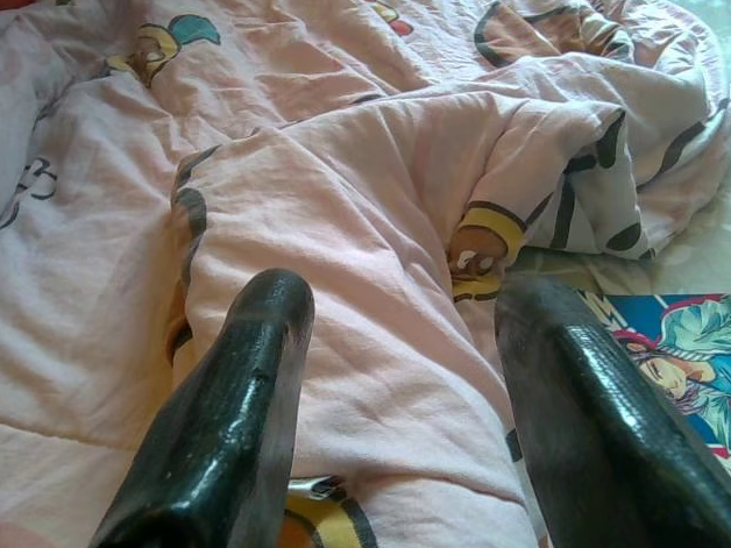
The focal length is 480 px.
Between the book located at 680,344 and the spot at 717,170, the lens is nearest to the book located at 680,344.
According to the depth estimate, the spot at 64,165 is 325 mm from the camera.
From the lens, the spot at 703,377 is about 267 mm away.
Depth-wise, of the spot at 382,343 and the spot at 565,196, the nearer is the spot at 382,343.
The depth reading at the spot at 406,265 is 243 mm.
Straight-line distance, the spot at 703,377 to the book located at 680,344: 22 mm.
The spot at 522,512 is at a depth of 145 mm.
